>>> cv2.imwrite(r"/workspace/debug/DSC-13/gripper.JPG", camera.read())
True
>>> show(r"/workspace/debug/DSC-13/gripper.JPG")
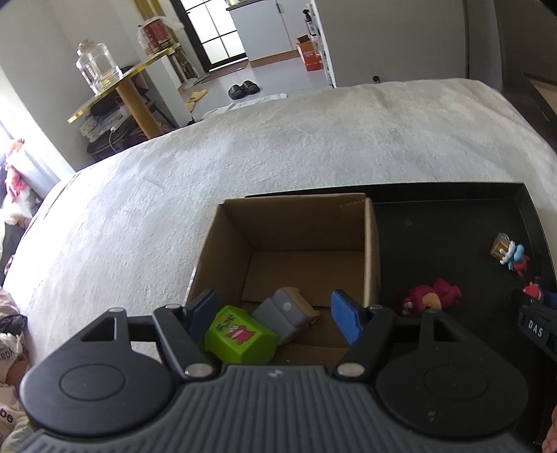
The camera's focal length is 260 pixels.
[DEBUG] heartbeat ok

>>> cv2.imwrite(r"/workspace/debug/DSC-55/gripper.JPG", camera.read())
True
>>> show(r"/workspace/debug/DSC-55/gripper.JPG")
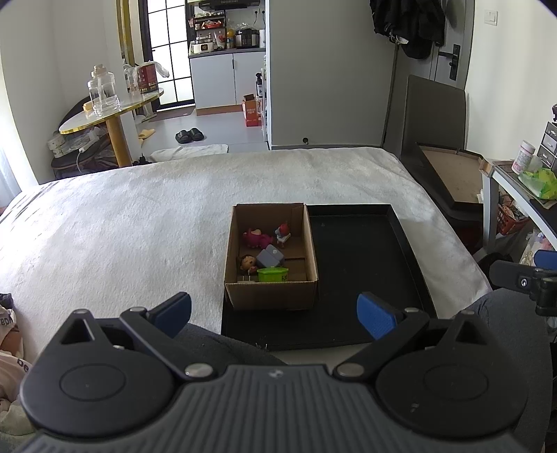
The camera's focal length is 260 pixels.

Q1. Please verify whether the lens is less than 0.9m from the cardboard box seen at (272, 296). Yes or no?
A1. Yes

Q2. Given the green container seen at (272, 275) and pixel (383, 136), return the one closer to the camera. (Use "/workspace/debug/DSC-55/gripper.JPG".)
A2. the green container seen at (272, 275)

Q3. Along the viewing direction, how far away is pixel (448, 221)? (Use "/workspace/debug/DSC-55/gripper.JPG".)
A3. 0.708m.

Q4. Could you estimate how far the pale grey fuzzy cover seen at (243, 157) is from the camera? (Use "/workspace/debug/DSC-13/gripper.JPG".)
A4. The camera is 0.507m from the pale grey fuzzy cover seen at (243, 157).

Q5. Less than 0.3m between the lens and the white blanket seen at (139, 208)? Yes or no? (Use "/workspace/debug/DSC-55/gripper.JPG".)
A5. No

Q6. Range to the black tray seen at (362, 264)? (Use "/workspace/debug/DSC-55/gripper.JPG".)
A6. It's roughly 0.543m from the lens.

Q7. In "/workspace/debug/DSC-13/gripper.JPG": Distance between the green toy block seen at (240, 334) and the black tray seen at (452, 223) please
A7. Roughly 0.280m.

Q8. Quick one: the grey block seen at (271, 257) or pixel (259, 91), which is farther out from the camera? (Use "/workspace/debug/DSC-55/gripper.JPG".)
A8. Pixel (259, 91) lies farther out.

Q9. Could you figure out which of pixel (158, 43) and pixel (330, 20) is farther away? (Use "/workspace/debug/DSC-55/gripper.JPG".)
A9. Pixel (158, 43) is more distant.

